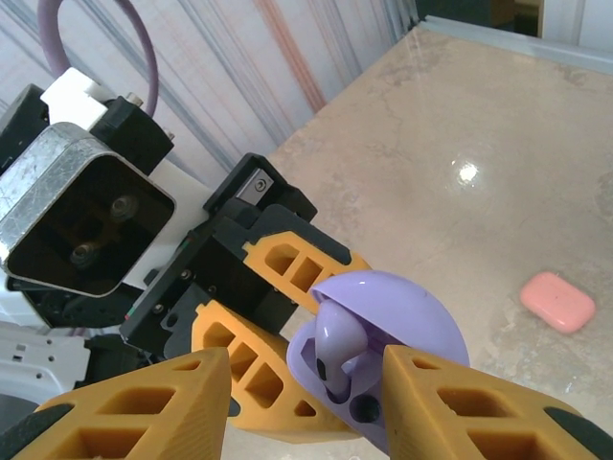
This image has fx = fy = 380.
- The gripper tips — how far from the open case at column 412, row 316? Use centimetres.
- Approximately 3.1 centimetres.
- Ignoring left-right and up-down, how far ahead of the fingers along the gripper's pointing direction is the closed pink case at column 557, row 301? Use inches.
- The closed pink case at column 557, row 301: 9.1 inches.
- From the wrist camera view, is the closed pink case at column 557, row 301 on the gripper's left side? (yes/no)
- No
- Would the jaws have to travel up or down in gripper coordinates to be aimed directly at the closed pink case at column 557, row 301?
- Move down.
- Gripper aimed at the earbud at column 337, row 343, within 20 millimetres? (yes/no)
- Yes
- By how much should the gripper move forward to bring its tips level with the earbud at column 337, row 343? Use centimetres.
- The earbud at column 337, row 343 is 0.8 centimetres ahead.
